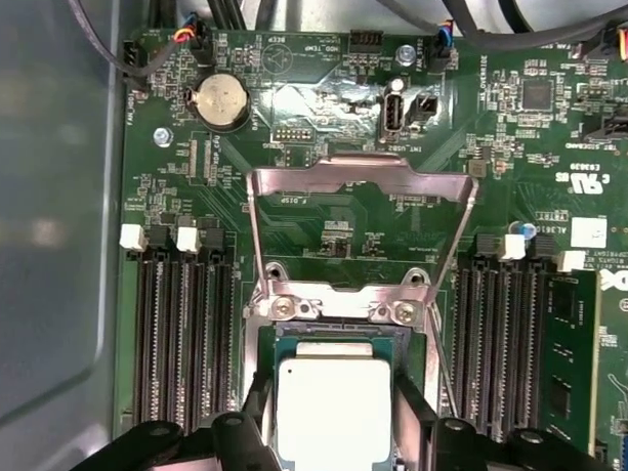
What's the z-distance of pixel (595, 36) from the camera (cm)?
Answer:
15.2 cm from the camera.
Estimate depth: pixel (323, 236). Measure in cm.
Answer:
15.9 cm or so.
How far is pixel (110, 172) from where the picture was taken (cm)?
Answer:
It's roughly 15.6 cm from the lens.
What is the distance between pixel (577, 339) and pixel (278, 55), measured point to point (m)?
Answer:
My estimate is 0.149 m.
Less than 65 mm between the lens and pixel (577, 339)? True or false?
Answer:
False.
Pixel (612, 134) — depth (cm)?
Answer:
I'd say 15.1 cm.
